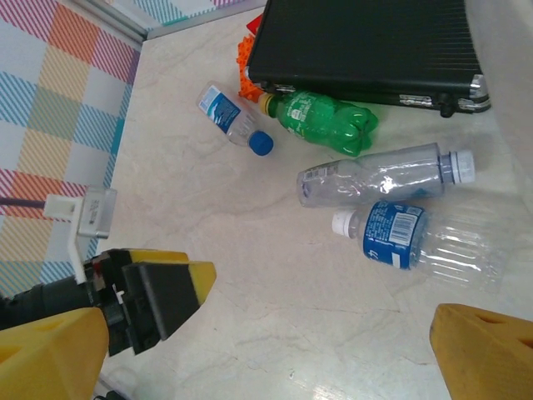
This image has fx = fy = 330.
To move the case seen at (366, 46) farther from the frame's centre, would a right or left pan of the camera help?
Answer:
Left
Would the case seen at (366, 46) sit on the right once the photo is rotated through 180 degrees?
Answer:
No
